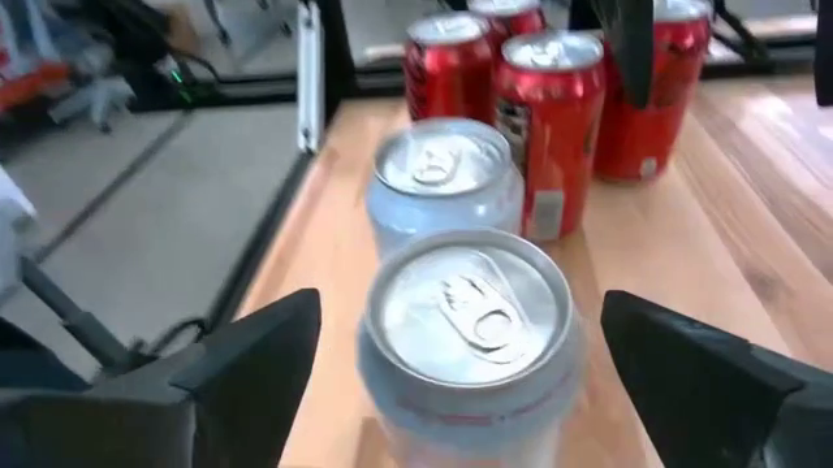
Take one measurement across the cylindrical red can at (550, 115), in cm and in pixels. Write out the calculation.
Actual span: about 12.8 cm
Endpoints: (550, 33), (550, 239)
Span in pixels = 239 - 33 = 206 px
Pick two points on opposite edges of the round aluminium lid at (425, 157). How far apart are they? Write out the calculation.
Actual span: about 5.3 cm
Endpoints: (376, 157), (509, 157)
Span in pixels = 509 - 376 = 133 px
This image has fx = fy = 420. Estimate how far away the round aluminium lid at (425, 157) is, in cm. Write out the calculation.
Depth = focal length * actual span / span in pixels = 420 * 5.3 / 133 = 16.7 cm
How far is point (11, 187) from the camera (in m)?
1.863
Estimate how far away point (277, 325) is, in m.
0.082
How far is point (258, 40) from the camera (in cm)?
359.6
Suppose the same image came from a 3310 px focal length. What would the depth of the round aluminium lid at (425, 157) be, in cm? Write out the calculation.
Depth = focal length * actual span / span in pixels = 3310 * 5.3 / 133 = 131.9 cm
